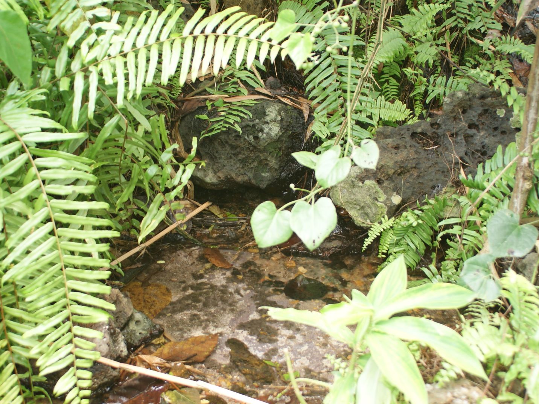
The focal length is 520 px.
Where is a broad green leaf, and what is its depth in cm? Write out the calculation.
Location: (434, 340)
Endpoints: (378, 321), (485, 371)
Size in pixels = sqrt((485 - 378)^2 + (371 - 321)^2) = 118 px
Physical size: about 18.7 cm
Depth = focal length * physical size / size in pixels = 520 * 18.7 / 118 = 82.4 cm
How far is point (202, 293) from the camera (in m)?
1.636
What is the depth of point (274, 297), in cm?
162.8
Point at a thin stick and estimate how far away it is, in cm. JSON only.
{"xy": [531, 118], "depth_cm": 109.7}
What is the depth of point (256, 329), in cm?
147.2
